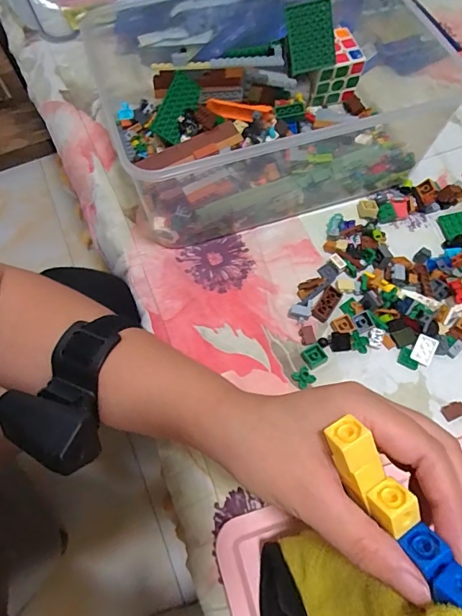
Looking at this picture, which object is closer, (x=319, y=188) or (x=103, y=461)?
(x=319, y=188)

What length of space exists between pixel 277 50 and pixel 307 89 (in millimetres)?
53

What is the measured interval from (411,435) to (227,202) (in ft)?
0.910

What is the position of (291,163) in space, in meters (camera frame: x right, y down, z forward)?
(0.060, -0.144, 0.405)

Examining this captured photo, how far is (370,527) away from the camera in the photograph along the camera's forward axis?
19.1 cm

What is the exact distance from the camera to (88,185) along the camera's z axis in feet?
1.513

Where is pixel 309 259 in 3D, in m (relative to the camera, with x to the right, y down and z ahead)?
(0.077, -0.049, 0.407)

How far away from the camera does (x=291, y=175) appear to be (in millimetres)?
409

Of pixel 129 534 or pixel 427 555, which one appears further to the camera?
pixel 129 534

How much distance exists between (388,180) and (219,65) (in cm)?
22.3

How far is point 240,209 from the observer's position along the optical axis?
1.322 ft

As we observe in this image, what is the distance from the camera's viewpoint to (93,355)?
0.887 ft

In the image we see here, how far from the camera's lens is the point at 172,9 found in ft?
1.602

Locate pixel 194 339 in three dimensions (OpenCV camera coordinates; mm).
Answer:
(-33, 27, 375)

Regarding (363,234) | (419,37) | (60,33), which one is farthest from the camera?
(60,33)

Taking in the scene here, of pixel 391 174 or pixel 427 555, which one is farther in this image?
pixel 391 174

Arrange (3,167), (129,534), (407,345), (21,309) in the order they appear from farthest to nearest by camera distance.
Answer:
(3,167) > (129,534) > (407,345) > (21,309)

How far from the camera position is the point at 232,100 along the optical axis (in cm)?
43.0

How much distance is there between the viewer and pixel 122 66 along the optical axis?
0.534 m

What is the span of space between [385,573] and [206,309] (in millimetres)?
244

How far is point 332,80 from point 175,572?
76.7cm

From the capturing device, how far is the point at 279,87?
0.446 meters

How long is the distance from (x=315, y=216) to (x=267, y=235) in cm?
5.8
